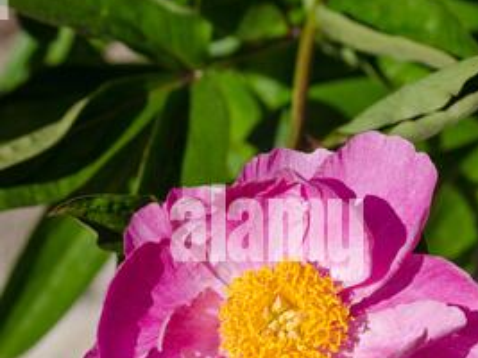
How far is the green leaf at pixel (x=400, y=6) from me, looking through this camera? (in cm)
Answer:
59.4 centimeters
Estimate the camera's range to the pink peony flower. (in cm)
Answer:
52.8 centimeters
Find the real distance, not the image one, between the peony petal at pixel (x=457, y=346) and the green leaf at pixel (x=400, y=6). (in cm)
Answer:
13.5 centimeters
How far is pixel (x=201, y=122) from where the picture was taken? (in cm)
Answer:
60.9 centimeters
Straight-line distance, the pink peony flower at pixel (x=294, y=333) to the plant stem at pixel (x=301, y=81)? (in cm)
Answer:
10.3 centimeters
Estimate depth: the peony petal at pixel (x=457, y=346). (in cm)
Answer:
50.6 centimeters
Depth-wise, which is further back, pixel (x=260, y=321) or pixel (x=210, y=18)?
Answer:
pixel (x=210, y=18)
